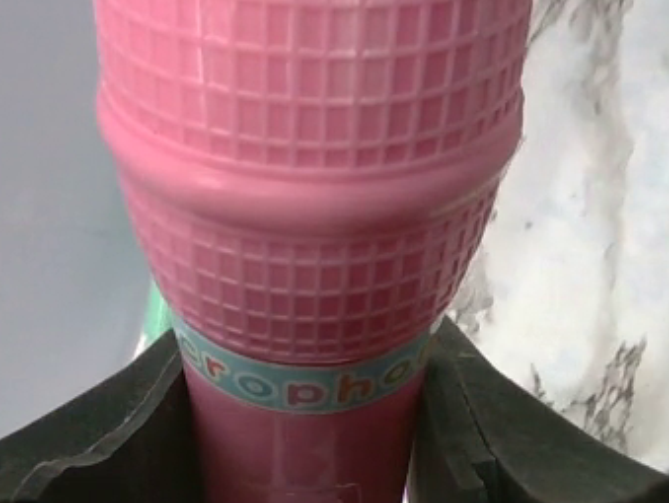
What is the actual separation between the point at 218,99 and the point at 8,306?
48.8cm

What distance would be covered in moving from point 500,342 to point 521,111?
33.9cm

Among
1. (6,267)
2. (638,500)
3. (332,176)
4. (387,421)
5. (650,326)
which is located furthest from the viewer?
(6,267)

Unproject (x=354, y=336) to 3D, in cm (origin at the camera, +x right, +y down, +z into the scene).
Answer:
(0.2, 0.9, 8.4)

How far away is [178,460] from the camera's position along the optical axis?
10.6cm

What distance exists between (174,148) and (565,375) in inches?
13.66

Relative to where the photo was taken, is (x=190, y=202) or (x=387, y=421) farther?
(x=387, y=421)

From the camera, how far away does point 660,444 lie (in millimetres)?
355

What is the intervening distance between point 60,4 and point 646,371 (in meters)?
0.381

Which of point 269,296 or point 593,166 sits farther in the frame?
point 593,166

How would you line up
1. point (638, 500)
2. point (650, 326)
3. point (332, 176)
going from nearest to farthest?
point (638, 500) < point (332, 176) < point (650, 326)

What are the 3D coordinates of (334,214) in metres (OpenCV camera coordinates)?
(0.000, -0.003, 0.070)

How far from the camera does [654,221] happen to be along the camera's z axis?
36.1 centimetres

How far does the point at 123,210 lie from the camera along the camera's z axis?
543mm

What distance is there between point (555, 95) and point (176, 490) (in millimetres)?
340

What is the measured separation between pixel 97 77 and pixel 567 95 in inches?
11.35

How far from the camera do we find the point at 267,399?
9.3cm

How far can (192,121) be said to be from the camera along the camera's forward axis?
6.8cm

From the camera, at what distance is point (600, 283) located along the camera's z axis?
37.6cm

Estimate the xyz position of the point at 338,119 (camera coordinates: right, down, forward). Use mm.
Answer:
(0, -11, 65)

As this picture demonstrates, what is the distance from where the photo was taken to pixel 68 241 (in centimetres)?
52.1

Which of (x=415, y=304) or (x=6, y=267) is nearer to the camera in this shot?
(x=415, y=304)

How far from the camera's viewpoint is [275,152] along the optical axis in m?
0.067
